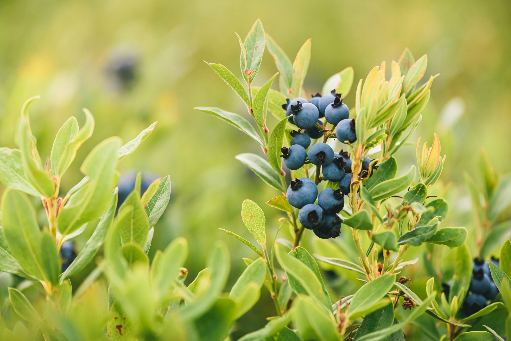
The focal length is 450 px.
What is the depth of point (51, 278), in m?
0.11
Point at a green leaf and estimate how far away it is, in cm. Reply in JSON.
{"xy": [93, 189], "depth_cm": 10.0}
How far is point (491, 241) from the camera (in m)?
0.18
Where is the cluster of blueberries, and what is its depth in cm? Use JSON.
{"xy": [480, 287], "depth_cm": 14.8}
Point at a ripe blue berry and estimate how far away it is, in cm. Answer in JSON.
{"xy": [301, 192], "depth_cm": 12.1}
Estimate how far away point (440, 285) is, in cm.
15.8
